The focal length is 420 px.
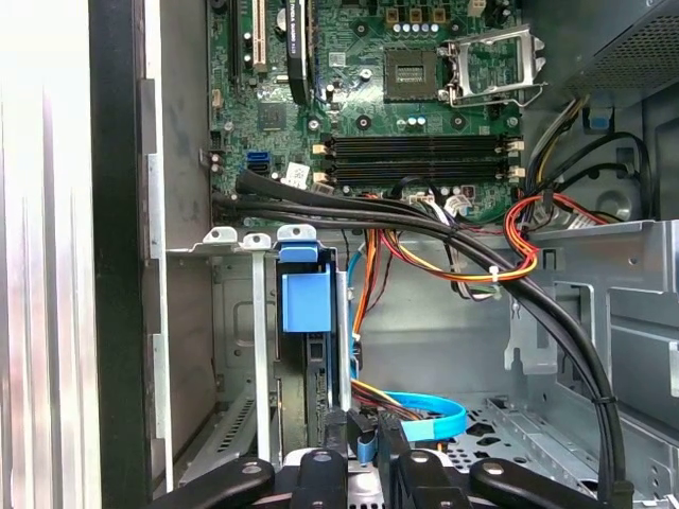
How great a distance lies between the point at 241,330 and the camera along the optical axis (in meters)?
0.342

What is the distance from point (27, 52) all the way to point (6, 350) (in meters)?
0.245

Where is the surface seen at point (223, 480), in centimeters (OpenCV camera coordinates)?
(-2.8, 5.3, 9.9)

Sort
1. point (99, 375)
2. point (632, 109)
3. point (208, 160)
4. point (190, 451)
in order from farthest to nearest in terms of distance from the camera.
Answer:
1. point (632, 109)
2. point (208, 160)
3. point (190, 451)
4. point (99, 375)

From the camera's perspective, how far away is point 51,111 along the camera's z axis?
341mm

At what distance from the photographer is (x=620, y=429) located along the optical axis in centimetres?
20.7

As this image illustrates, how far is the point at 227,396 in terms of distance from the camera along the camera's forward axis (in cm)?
33.9

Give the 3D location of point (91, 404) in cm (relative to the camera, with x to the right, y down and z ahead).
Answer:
(-20.4, 12.0, 34.2)

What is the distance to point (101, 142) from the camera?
0.170 m

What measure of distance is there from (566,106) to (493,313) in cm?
17.6

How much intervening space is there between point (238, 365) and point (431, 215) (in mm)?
194

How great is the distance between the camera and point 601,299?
0.782ft

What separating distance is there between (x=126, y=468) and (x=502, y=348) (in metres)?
0.287

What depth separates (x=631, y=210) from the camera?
340 mm

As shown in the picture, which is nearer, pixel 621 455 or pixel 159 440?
pixel 159 440

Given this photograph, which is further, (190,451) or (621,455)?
(190,451)

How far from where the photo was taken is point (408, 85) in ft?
1.080
